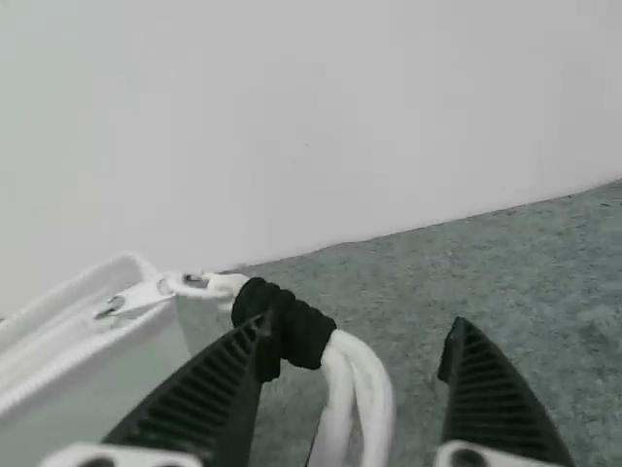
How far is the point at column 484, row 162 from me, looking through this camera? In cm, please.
42.1 centimetres
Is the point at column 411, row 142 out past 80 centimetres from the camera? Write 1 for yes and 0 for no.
0
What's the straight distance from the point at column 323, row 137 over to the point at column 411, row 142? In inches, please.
3.3 inches
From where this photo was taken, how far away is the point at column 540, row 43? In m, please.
0.362 metres
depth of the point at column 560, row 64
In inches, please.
14.6 inches
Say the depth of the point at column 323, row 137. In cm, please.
41.2 centimetres
